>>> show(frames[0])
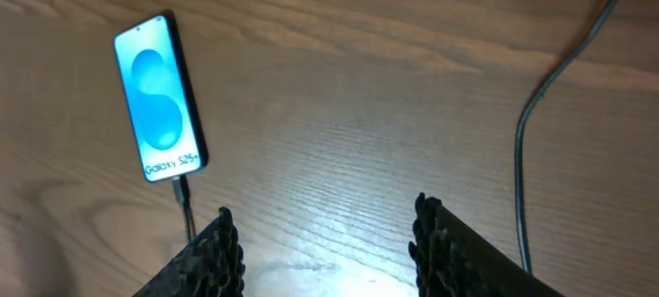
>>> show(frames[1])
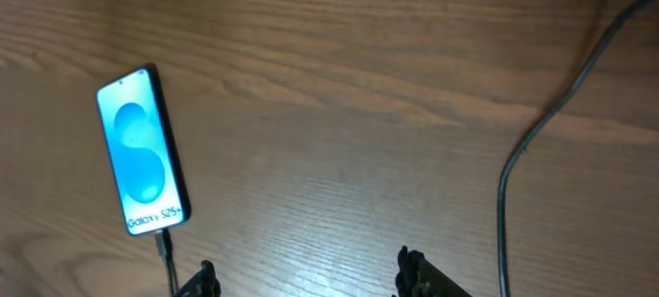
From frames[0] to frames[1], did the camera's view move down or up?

up

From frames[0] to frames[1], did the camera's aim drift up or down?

up

